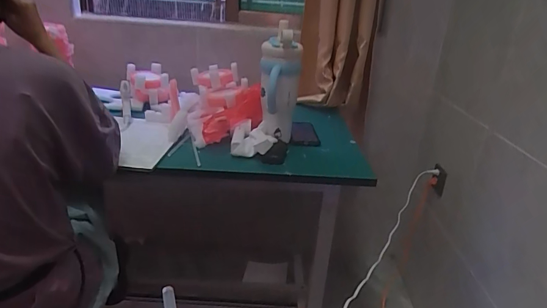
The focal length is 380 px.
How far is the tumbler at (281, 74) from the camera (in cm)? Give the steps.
Edge pixels: (284, 19), (271, 135)
Actual size ~ 28.5 cm
Size in pixels = sqrt((284 - 271)**2 + (135 - 19)**2) = 117 px
Distance = focal length * actual size / size in pixels = 380 * 28.5 / 117 = 92.6 cm
